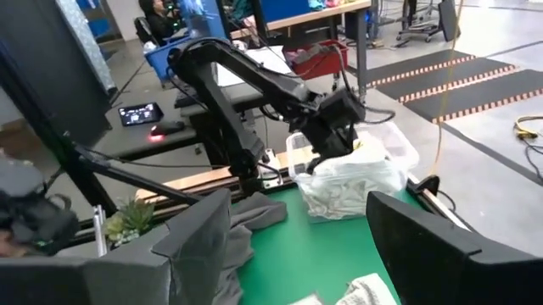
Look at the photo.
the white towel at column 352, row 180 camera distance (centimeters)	55.4
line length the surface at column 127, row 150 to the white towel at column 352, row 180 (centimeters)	80.0
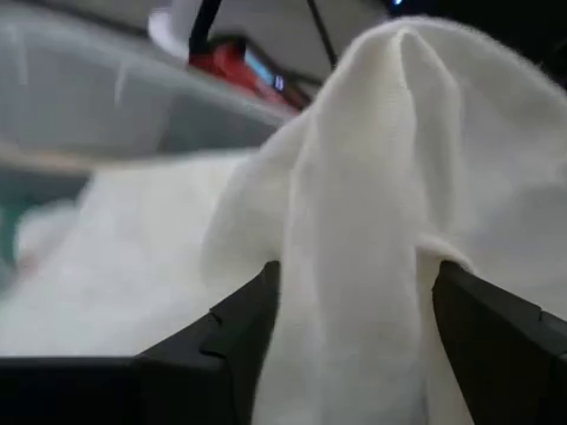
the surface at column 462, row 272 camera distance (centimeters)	9.1
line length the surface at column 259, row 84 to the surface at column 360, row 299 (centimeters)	118.9
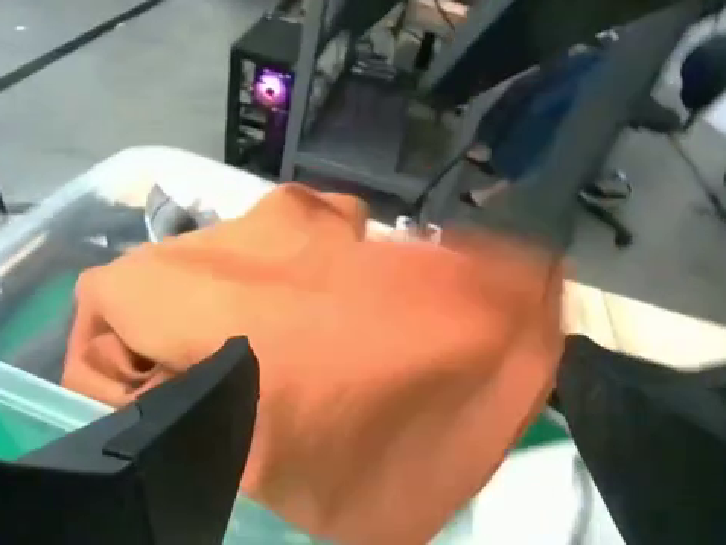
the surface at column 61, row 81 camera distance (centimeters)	224.9
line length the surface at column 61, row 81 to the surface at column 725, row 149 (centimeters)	368.2
